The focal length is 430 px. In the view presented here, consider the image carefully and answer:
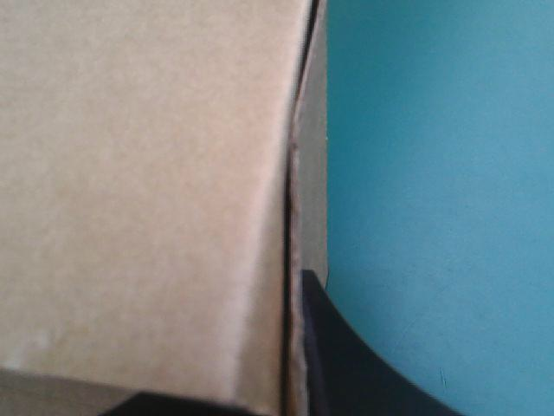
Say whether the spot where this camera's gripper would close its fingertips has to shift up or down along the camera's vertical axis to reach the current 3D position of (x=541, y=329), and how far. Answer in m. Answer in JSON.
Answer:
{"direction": "down", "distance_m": 0.038}

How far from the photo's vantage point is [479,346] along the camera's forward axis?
219mm

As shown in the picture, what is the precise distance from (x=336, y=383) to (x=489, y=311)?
189 millimetres

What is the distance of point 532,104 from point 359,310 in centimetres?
16.4

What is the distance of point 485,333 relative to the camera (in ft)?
0.723

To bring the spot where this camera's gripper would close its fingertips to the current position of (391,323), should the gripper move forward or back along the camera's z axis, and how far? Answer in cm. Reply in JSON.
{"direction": "forward", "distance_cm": 11.2}

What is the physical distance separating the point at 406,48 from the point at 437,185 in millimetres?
108

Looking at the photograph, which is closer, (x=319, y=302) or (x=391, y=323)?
(x=319, y=302)

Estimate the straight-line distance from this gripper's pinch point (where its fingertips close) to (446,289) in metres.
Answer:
0.146

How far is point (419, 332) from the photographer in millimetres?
229

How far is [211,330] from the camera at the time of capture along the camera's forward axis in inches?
2.53

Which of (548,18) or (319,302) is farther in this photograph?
(548,18)

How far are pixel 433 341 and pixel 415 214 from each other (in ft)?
0.234

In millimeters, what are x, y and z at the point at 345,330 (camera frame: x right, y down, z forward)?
(14, 29, 87)

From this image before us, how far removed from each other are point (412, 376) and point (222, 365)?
0.191m

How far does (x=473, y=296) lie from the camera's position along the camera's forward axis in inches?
9.01

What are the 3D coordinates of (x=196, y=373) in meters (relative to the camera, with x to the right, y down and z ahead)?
(-0.011, 0.026, 0.061)

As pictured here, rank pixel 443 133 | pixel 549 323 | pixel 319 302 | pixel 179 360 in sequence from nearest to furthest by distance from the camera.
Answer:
pixel 179 360
pixel 319 302
pixel 549 323
pixel 443 133

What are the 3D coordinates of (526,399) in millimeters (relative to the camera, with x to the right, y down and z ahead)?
(118, 100, 203)

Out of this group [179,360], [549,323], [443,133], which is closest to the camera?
[179,360]

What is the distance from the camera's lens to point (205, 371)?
61 millimetres

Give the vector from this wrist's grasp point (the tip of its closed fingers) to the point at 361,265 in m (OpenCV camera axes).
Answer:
(0.049, 0.014, 0.130)

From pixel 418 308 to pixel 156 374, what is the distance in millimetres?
201

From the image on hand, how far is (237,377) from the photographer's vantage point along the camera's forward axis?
62mm

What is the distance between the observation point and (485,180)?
253mm

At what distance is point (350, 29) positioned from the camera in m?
0.329

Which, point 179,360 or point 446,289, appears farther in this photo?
point 446,289
